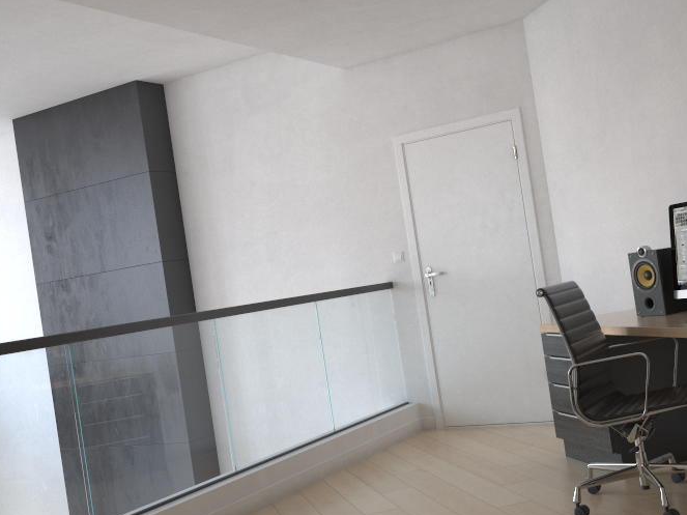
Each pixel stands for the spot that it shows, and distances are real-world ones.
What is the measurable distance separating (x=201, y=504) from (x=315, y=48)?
3.06 m

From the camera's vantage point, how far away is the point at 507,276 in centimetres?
624

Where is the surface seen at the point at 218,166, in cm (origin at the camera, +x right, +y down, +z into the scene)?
(-101, -74, 749)

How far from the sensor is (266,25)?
543 cm

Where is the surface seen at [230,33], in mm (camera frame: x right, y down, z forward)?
(-668, -1326, 5494)

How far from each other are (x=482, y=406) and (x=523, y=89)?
7.19 ft

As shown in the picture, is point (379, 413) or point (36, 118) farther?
point (36, 118)

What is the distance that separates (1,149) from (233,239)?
286 cm

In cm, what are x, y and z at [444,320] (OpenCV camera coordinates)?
(71, 45, 650)

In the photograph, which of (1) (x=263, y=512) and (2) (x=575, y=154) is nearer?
(1) (x=263, y=512)

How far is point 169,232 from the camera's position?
755 centimetres

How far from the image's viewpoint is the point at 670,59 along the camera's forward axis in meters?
4.57

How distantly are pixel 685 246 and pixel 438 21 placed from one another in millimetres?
2319

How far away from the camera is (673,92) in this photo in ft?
15.1

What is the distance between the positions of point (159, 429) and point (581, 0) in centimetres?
337

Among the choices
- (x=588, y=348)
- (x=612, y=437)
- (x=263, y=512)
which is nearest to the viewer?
(x=588, y=348)

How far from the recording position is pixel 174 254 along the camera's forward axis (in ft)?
24.8

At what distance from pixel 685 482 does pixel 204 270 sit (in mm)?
4491

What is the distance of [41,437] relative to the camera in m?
3.95

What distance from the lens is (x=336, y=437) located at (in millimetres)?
5676

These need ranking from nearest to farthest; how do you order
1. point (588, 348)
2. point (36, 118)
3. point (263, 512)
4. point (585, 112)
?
point (588, 348) < point (263, 512) < point (585, 112) < point (36, 118)

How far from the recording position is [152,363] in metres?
4.57
